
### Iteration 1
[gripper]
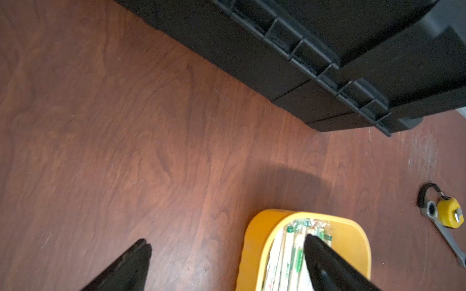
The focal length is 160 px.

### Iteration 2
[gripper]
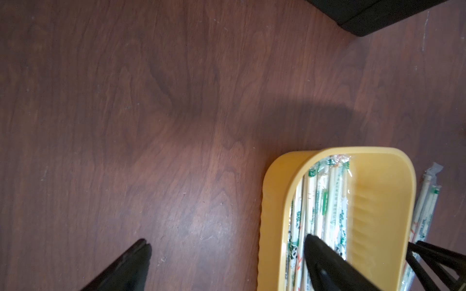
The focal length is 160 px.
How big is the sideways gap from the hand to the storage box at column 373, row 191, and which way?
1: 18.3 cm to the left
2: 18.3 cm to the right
2

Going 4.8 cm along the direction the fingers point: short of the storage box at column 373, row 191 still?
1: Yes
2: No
1

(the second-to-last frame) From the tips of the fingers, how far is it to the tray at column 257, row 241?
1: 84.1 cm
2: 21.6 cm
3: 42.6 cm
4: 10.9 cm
4

